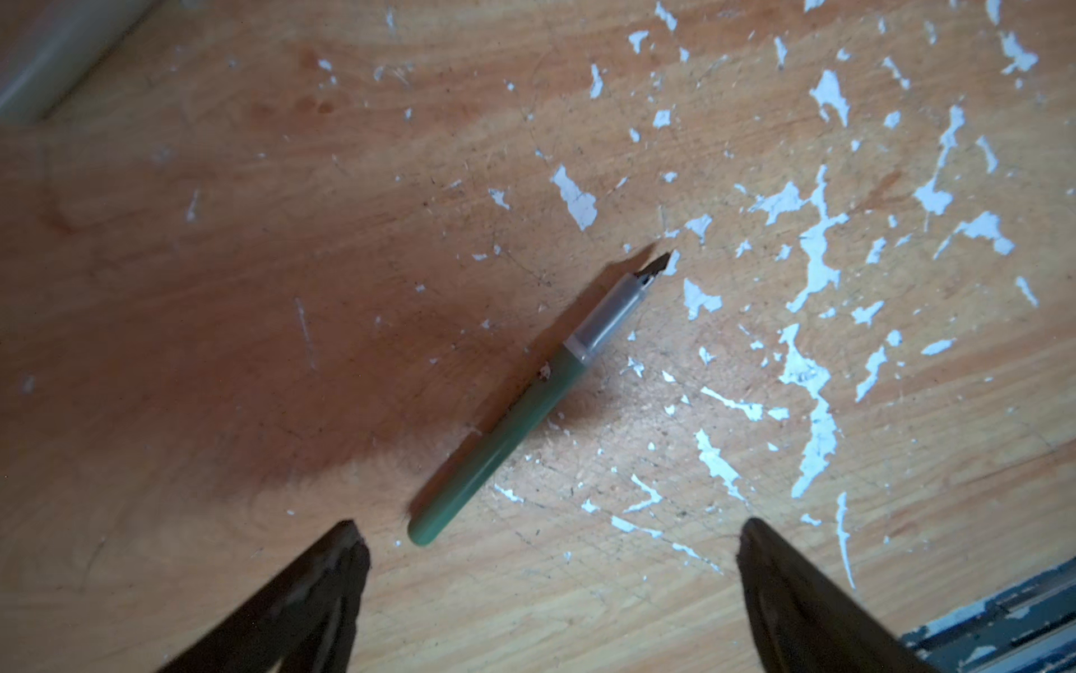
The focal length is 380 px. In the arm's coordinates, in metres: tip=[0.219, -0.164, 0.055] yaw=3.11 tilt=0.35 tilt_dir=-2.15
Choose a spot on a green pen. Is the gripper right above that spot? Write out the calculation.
Green pen: pixel (511, 419)
Spot straight below the gripper: (523, 455)
Gap right in the image ≈ -0.005 m
Gap up in the image ≈ 0.017 m
Image right, in the arm's axes = (cos(yaw), sin(yaw)) = (cos(3.11), sin(3.11)) = (-1.000, 0.032)
Image up, in the arm's axes = (-sin(yaw), cos(yaw)) = (-0.032, -1.000)
Move = gap right * image right + gap up * image up = -0.005 * (-1.000, 0.032) + 0.017 * (-0.032, -1.000) = (0.004, -0.017) m
Goal = tip + move = (0.219, -0.164) + (0.004, -0.017) = (0.223, -0.181) m
Distance to move = sqrt(0.004^2 + (-0.017)^2) = 0.017 m
Lined up (within 0.02 m)? 0.017 < 0.02, so yes
